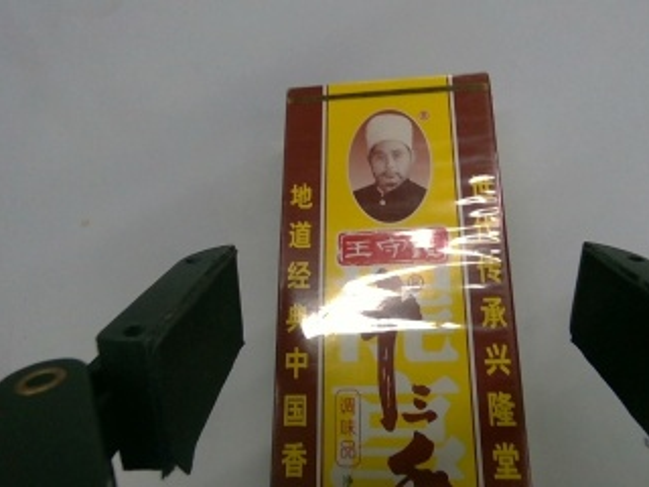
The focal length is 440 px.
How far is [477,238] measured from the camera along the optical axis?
10.9cm

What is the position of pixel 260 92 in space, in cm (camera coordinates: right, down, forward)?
(-2.3, -5.5, 16.3)

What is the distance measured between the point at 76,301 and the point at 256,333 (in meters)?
0.064

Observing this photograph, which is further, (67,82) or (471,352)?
(67,82)

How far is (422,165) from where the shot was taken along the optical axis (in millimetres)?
117

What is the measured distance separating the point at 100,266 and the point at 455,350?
4.74 inches

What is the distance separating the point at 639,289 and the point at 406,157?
0.066 meters

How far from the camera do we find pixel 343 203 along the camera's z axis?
0.118m

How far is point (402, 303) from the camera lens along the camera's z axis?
10.8cm

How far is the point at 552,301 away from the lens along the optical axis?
12.2 cm

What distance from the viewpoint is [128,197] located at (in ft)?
0.528

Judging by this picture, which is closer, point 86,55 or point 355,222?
point 355,222

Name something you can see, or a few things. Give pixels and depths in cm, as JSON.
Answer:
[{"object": "box", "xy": [398, 295], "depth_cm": 10.8}]

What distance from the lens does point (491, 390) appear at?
98mm

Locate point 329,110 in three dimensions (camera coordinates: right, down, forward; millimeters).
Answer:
(2, -38, 127)

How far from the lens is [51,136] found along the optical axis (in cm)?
17.5

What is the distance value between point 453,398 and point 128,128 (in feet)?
0.481

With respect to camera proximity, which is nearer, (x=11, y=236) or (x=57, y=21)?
(x=11, y=236)
